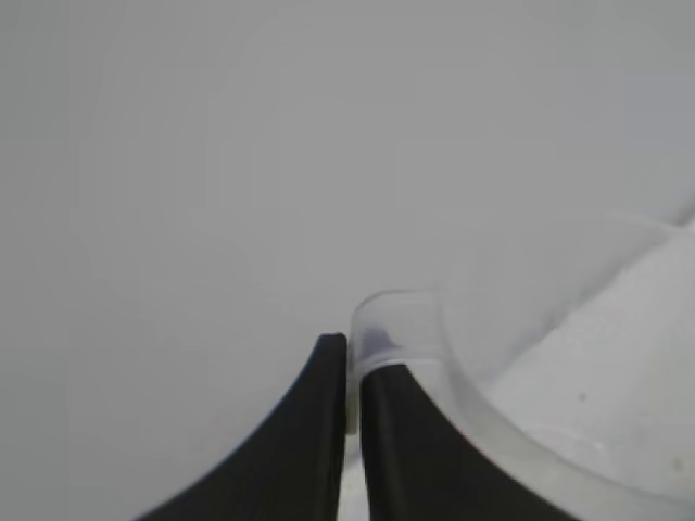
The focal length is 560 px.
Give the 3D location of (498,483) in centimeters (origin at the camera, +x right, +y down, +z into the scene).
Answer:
(1.8, 3.0, 7.4)

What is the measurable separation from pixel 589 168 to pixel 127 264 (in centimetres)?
33.4

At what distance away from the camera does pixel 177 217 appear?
0.352m

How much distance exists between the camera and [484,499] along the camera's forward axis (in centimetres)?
6.9

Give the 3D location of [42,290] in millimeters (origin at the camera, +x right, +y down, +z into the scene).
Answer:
(-175, 24, 334)

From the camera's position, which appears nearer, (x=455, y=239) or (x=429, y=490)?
(x=429, y=490)

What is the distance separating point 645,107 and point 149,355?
397 millimetres

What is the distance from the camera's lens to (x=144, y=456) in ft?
1.220

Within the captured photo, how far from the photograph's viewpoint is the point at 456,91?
39.4cm

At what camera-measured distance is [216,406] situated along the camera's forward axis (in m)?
0.389

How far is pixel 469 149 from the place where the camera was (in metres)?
0.408

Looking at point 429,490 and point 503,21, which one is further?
point 503,21

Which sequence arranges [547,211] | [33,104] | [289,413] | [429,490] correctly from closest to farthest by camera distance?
[429,490]
[289,413]
[33,104]
[547,211]

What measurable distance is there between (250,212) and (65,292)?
0.375 ft

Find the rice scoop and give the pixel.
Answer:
[510,359]

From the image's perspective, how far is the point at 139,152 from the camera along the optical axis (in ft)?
1.134

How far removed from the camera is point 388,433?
8.7cm

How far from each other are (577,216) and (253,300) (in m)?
0.251
